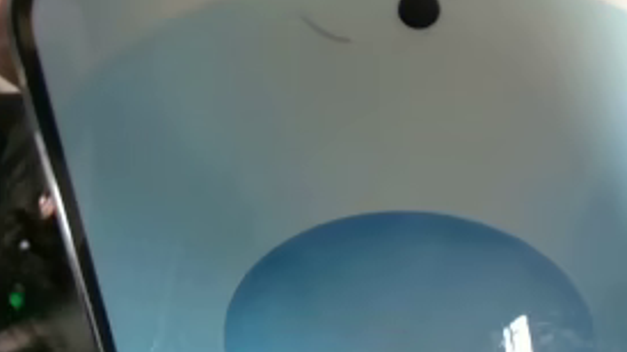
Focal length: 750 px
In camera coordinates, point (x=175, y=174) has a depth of 72 mm.
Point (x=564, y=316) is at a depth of 75 mm.
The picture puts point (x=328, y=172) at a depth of 70 mm.
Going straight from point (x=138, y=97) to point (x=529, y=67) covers 35 mm.
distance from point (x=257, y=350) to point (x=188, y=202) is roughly 20 mm
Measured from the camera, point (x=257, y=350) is 83 mm away.
